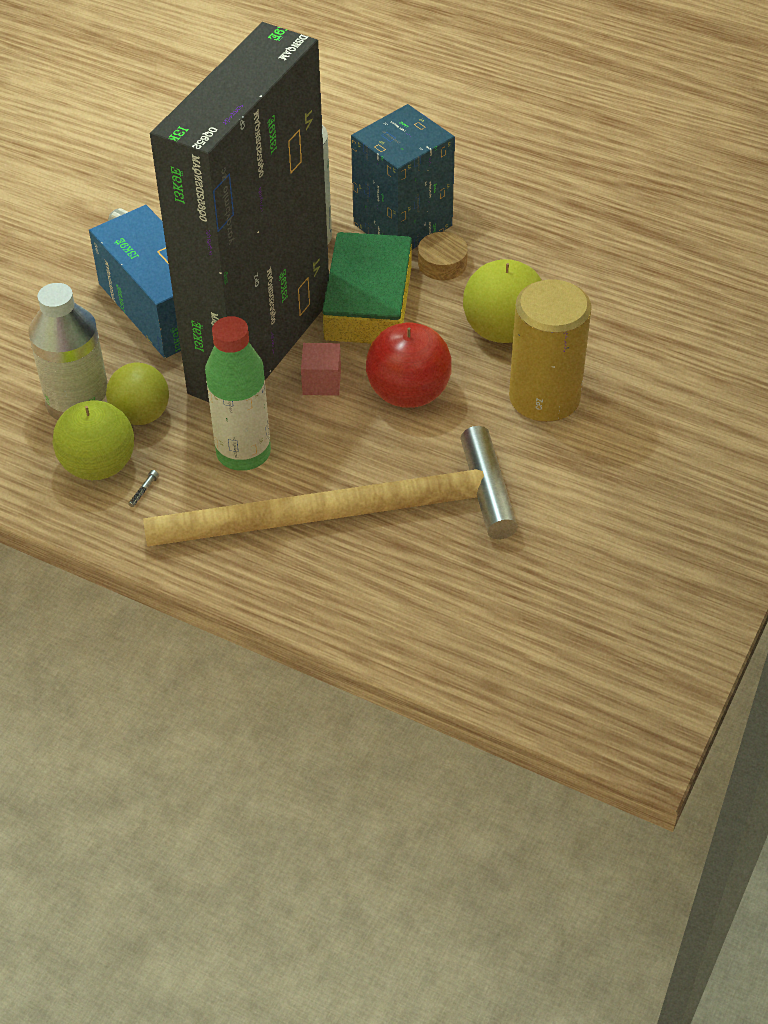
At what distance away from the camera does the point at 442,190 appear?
5.409ft

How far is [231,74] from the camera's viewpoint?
1.366 m

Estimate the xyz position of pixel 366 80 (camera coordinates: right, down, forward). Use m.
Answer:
(-0.020, -0.481, 1.854)

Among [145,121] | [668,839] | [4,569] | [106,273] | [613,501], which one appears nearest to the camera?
[613,501]

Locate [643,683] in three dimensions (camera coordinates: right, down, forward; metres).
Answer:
(0.209, 0.138, 1.342)

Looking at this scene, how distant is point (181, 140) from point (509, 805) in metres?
0.981

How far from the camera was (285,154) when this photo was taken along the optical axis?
142.2 centimetres

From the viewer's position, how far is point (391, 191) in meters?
1.610

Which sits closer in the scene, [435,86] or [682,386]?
[682,386]

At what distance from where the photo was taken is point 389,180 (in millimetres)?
1602

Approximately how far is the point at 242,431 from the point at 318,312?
0.697 feet

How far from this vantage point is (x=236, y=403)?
1422 mm

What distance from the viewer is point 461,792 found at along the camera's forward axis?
1997mm

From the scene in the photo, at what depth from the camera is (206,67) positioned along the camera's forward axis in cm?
187.2

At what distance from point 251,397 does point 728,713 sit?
0.908 metres

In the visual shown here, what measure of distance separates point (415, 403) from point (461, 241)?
0.751ft

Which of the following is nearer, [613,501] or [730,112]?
[613,501]
